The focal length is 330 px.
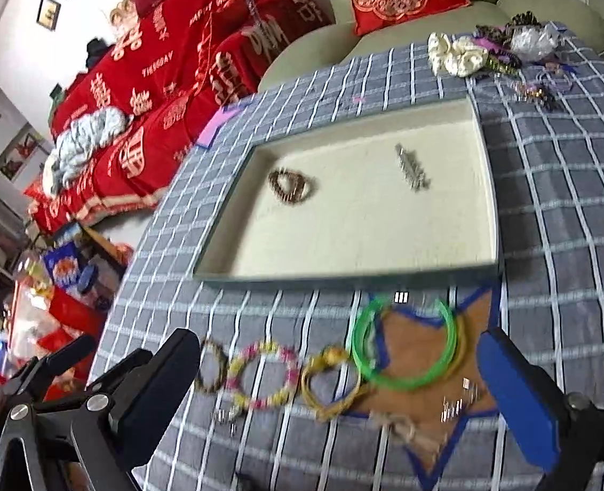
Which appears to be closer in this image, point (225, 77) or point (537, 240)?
point (537, 240)

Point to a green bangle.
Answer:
[404, 344]

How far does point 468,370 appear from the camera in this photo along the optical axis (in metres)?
0.187

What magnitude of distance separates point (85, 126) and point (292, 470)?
2.381 m

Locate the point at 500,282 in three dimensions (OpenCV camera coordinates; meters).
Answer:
(0.144, 0.028, 0.208)

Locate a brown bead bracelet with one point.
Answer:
(292,185)

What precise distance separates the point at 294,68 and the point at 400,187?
2.285 ft

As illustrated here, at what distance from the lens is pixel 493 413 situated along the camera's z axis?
16.3 centimetres

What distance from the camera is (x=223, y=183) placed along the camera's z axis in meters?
0.489

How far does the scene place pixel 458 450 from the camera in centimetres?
16.1

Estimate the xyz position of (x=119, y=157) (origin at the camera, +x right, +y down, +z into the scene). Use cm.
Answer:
(-98.6, -45.6, 152.0)

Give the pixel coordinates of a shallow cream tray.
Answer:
(346,272)

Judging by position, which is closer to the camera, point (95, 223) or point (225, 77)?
point (225, 77)

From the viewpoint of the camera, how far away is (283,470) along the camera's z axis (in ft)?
0.682

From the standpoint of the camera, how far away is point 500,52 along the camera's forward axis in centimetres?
35.5

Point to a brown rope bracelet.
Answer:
[209,370]

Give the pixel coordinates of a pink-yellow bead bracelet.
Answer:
(263, 376)

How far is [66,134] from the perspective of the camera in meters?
1.782

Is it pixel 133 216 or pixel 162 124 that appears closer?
pixel 162 124

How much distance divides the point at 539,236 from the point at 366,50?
84.6 centimetres

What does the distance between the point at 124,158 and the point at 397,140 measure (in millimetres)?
1585

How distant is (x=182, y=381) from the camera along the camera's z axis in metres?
0.093

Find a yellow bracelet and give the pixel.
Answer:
(330, 380)
